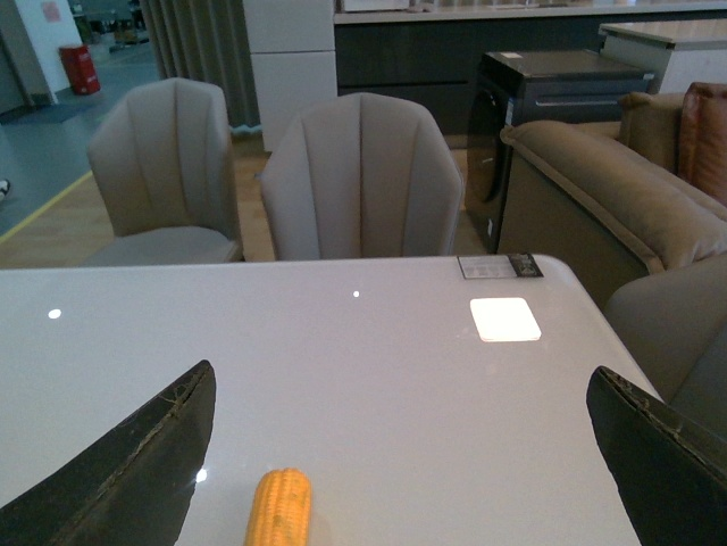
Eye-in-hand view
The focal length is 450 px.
Hey, is the corn within 0.5 meters of your fingertips right now?
[A] Yes
[B] No
A
